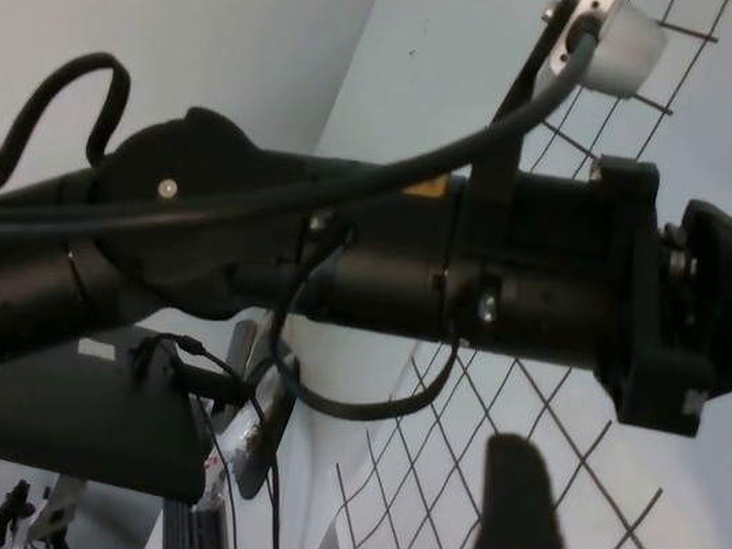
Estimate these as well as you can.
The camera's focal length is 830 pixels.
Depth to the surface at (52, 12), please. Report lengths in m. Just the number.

1.151

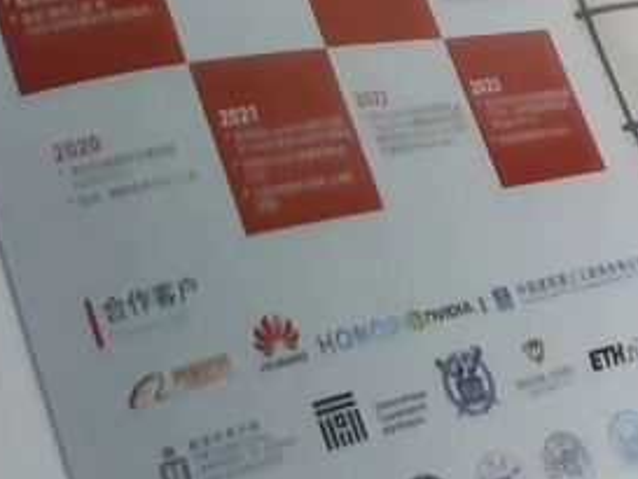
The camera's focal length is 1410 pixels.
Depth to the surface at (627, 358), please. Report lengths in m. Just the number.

0.434

